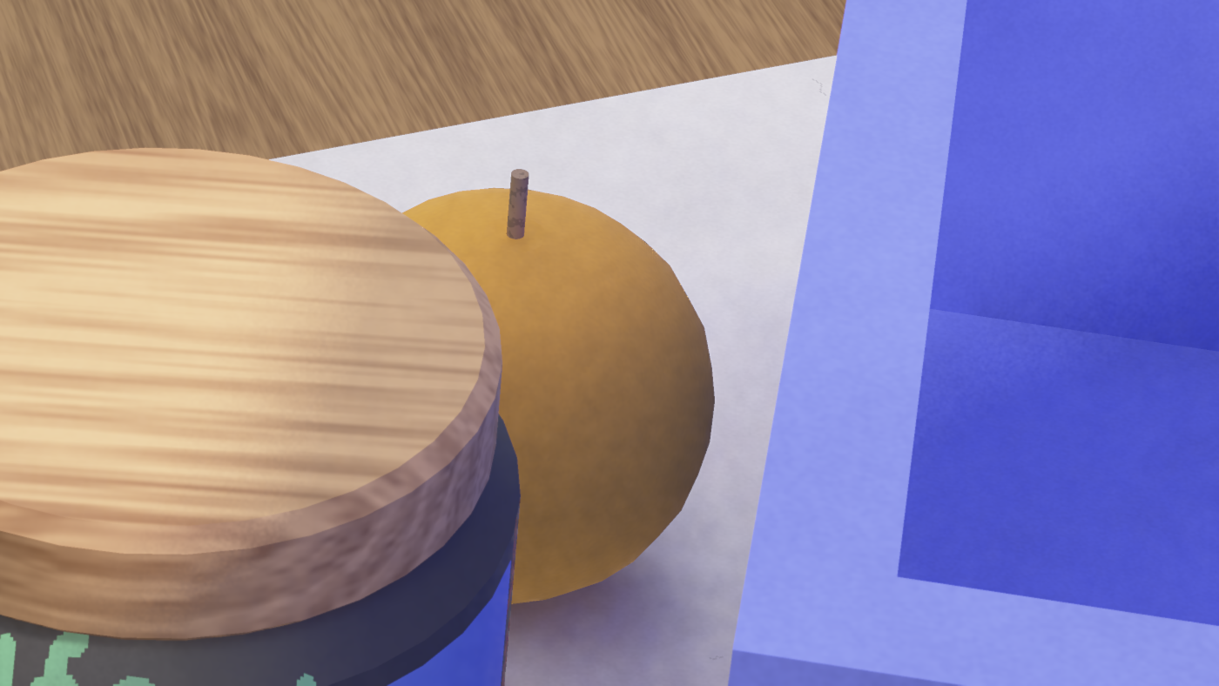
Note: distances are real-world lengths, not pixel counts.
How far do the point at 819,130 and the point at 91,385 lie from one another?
0.283 m

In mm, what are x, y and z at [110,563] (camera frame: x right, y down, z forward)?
(-50, 22, 358)

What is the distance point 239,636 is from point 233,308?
3.9 cm

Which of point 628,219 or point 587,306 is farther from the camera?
point 628,219

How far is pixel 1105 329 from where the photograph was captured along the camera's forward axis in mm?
589

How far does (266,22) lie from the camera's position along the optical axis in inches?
96.59

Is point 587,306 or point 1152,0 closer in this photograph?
point 587,306

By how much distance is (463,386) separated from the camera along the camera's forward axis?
380 millimetres

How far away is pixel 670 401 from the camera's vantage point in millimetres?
502

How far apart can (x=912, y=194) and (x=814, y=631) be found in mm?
60

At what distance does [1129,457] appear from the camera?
0.563m

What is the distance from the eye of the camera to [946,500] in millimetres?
551

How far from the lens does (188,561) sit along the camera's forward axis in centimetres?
35.8

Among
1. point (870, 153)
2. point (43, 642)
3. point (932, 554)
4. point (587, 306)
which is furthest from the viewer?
point (932, 554)

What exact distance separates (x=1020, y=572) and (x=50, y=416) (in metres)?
0.207

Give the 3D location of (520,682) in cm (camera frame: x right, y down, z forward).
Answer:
(-1.3, 4.8, 51.4)

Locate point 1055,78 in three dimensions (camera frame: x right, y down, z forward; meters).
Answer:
(0.070, -0.041, 0.564)

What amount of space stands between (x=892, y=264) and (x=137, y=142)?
204.7 centimetres

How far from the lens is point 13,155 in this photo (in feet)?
7.535

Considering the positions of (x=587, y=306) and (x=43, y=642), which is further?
(x=587, y=306)

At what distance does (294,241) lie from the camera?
0.399 meters

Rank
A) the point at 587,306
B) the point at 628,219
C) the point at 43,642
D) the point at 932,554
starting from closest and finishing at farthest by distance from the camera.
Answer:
the point at 43,642 → the point at 587,306 → the point at 932,554 → the point at 628,219

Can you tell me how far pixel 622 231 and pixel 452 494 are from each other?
0.144 m
